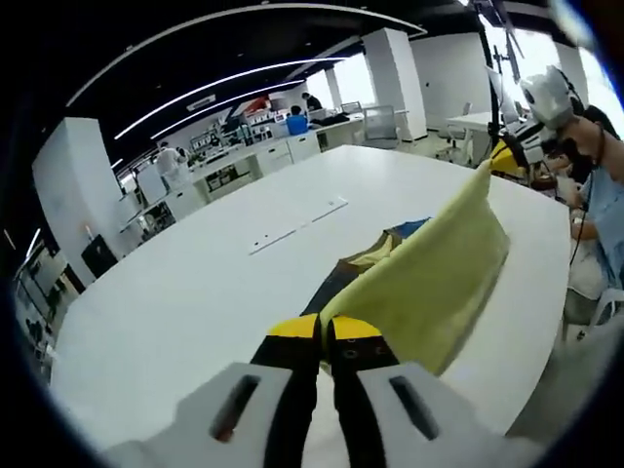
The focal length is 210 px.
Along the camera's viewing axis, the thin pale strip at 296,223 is 532 millimeters out.
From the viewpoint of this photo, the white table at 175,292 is 409 millimeters away.
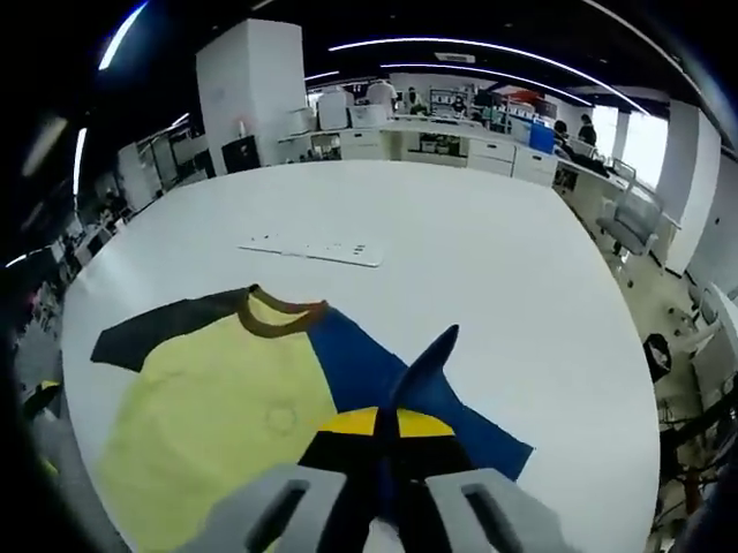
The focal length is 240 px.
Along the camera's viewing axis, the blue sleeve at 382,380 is 214 millimeters out.
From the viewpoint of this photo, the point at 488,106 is 3524 millimeters away.
